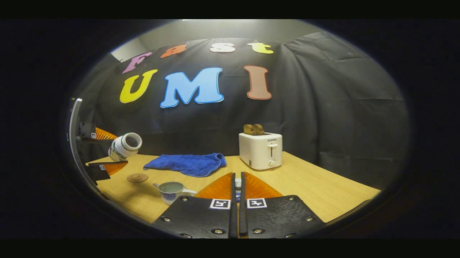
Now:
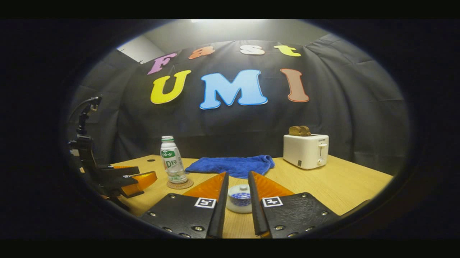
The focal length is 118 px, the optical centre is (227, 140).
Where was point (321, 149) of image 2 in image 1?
[272, 149]
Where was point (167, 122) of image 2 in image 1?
[132, 121]
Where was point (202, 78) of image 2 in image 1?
[166, 77]
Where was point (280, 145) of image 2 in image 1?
[237, 143]
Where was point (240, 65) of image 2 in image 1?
[205, 63]
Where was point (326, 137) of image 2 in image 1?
[279, 136]
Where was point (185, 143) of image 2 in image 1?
[147, 140]
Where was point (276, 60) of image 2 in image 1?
[243, 57]
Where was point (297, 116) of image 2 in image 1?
[256, 114]
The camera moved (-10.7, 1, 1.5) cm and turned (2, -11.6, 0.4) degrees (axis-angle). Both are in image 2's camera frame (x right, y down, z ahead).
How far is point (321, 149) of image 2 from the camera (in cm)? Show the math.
Match in image 1: (272, 149)
Lens distortion: too large to triangulate
Depth by eye ≈ 31.5 cm
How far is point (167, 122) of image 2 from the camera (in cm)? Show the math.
Match in image 1: (132, 121)
Lens distortion: too large to triangulate
Depth by eye ≈ 69.1 cm
